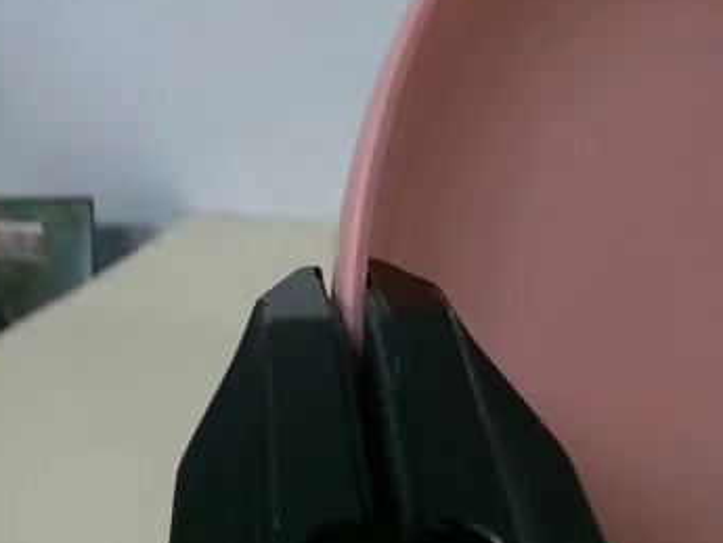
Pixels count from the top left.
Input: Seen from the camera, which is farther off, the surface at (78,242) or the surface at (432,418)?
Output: The surface at (78,242)
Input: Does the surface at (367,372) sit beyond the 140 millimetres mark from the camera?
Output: No
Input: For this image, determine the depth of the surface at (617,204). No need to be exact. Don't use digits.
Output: One hundred forty millimetres
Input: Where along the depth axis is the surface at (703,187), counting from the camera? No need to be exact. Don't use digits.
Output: One hundred fifty-one millimetres
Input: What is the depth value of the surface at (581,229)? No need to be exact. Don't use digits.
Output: One hundred thirty-six millimetres
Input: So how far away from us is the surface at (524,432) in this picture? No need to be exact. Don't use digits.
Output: Seventy-two millimetres
